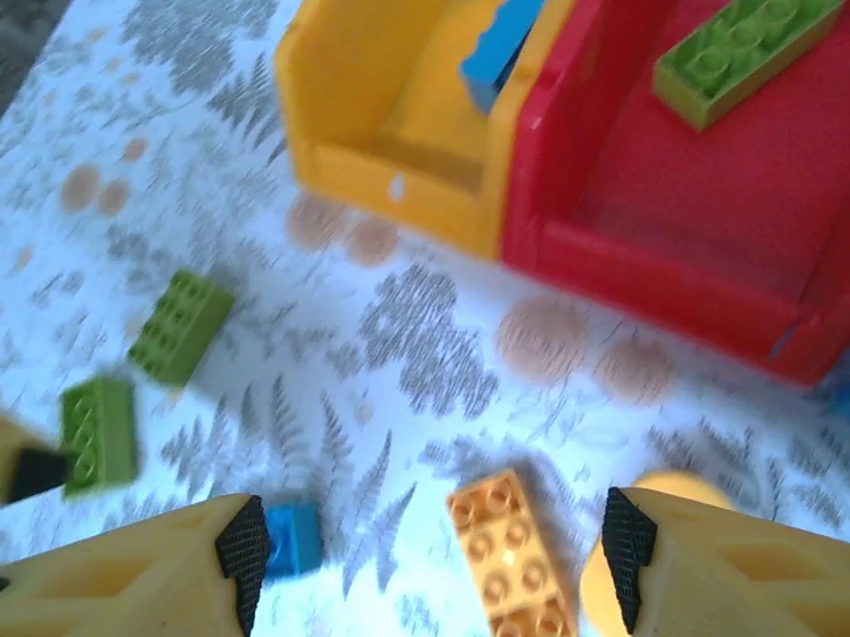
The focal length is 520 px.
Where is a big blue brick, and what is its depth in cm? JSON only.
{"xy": [294, 523], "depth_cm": 23.2}
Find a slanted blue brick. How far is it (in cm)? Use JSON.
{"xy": [485, 72], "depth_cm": 24.2}
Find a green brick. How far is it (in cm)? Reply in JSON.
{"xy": [753, 39], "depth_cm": 21.2}
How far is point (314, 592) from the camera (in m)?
0.24
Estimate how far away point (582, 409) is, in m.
0.22
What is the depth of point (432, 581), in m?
0.23
